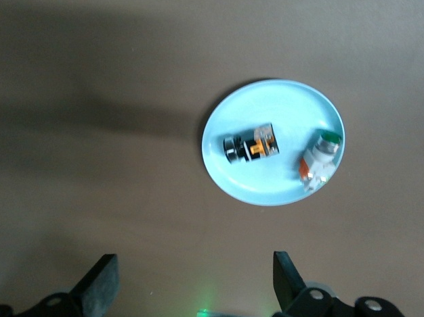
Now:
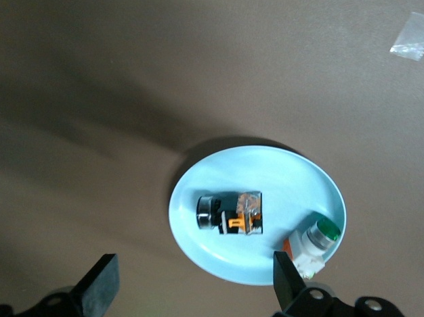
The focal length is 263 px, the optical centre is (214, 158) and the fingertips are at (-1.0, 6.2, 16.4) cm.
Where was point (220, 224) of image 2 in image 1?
[245, 154]
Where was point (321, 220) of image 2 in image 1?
[324, 133]
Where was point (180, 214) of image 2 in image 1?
[212, 159]
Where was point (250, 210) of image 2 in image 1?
[265, 136]
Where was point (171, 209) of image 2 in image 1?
[204, 156]
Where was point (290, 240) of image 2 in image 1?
[304, 158]
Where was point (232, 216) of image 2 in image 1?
[252, 144]
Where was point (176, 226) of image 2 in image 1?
[212, 170]
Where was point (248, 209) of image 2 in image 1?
[263, 135]
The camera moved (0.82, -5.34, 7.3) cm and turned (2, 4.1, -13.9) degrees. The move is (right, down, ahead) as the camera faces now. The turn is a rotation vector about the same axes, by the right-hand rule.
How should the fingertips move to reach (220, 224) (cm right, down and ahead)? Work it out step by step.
In image 1: (245, 154)
Lens distortion: small
With the camera's turn undone = (245, 154) rotated by (-2, -4.1, 13.9) degrees = (225, 168)
Shift in y = 168 - 224 = -56 px
Pixels from centre = 168 - 158 = 10 px
Depth = (focal length * move down - pixels from centre * move ahead) / shift = (263 * (-5.34) - 10 * 7.3) / (-56) = (-1404.42 - 73) / (-56) = -1477.42 / (-56) = 26.4 cm
Right of the camera = (x - centre x) * depth / focal length = (220 - 214) * 26.4 / 263 = 0.6 cm
Down from the camera = (y - centre y) * depth / focal length = (224 - 158) * 26.4 / 263 = 6.6 cm
Offset = (right, down, depth) - fingertips = (0.6, 6.6, 26.4) - (-1.0, 6.2, 16.4) = (1.6, 0.4, 10.0) cm
Would the fingertips close on that exact spot? no
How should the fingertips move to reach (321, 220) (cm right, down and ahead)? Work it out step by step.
In image 1: (324, 133)
Lens distortion: small
With the camera's turn undone = (324, 133) rotated by (-2, -4.1, 13.9) degrees = (304, 167)
Shift in y = 167 - 220 = -53 px
Pixels from centre = 167 - 158 = 9 px
Depth = (focal length * move down - pixels from centre * move ahead) / shift = (263 * (-5.34) - 9 * 7.3) / (-53) = (-1404.42 - 65.7) / (-53) = -1470.12 / (-53) = 27.7 cm
Right of the camera = (x - centre x) * depth / focal length = (321 - 214) * 27.7 / 263 = 11.3 cm
Down from the camera = (y - centre y) * depth / focal length = (220 - 158) * 27.7 / 263 = 6.5 cm
Offset = (right, down, depth) - fingertips = (11.3, 6.5, 27.7) - (-1.0, 6.2, 16.4) = (12.3, 0.3, 11.3) cm
Would the fingertips close on that exact spot? no
